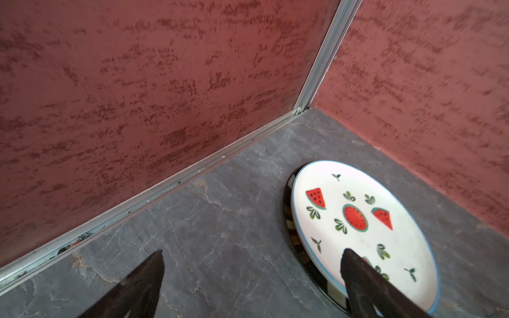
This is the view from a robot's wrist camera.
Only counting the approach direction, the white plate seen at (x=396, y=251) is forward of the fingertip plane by 4.1 inches.
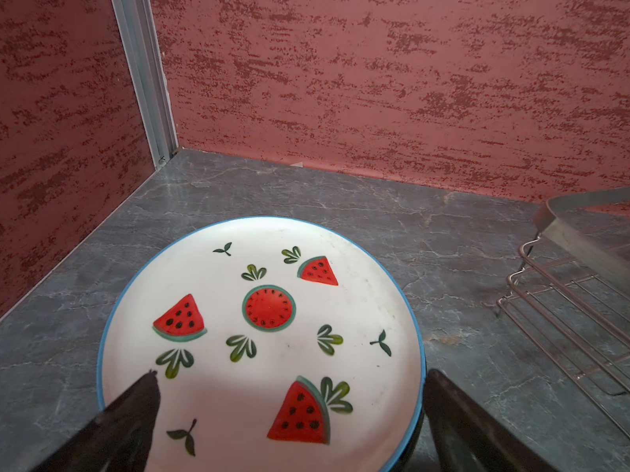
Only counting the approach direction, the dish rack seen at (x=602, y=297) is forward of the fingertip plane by 6.0 inches.
